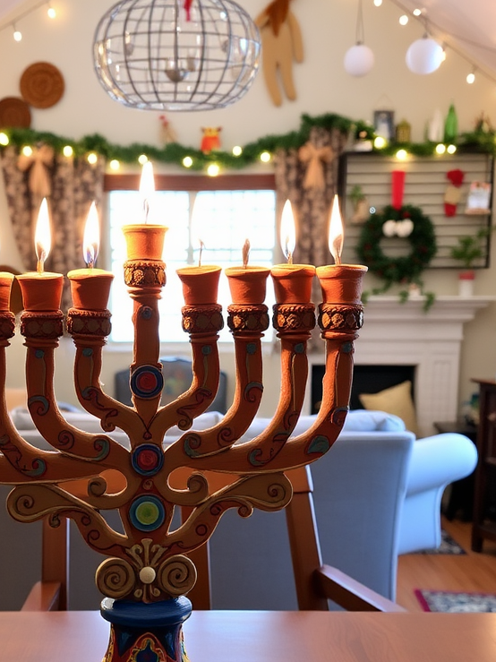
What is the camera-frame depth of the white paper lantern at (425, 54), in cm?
477.0
